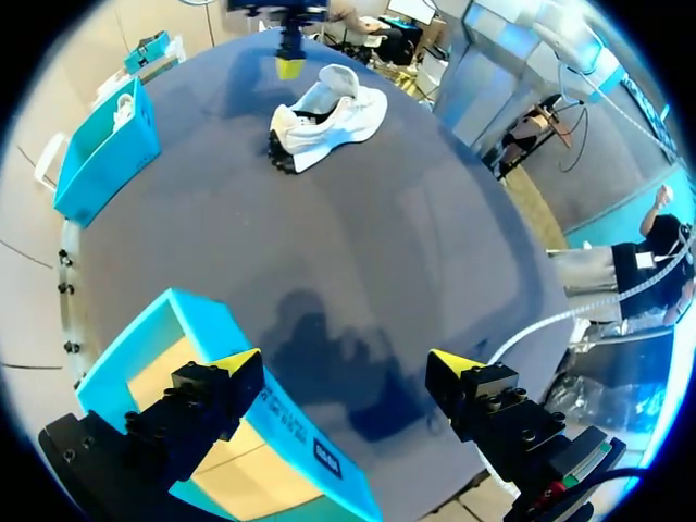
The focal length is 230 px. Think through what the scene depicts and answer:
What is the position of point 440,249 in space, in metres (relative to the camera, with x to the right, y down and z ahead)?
(0.169, -0.030, 0.384)

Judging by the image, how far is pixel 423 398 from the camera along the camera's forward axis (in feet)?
1.036

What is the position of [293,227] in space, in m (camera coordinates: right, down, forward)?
(-0.084, -0.061, 0.357)

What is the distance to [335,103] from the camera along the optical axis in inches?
14.74

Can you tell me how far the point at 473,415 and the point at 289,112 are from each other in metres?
0.380

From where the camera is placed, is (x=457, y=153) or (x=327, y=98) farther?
(x=457, y=153)

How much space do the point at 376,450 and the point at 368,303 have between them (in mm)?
251

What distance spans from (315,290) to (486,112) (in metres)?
0.856

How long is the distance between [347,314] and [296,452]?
8.16 inches

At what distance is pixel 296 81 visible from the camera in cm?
46.3

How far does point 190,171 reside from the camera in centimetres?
35.9

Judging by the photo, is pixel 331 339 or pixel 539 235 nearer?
pixel 331 339

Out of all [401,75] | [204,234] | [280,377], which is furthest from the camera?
[401,75]

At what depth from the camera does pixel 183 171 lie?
1.171 ft

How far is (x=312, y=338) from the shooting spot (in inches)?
12.58

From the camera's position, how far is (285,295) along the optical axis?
330 millimetres

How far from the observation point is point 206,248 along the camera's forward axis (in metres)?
0.329

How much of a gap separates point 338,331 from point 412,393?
0.159 meters

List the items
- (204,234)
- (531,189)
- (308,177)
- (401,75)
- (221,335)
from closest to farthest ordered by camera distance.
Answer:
(221,335), (204,234), (308,177), (531,189), (401,75)

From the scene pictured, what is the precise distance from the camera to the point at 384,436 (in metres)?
0.292

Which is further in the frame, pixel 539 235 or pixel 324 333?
pixel 539 235

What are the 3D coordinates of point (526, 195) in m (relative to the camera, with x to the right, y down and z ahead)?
(1.654, -0.651, 1.549)

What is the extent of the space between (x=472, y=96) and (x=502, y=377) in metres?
0.893
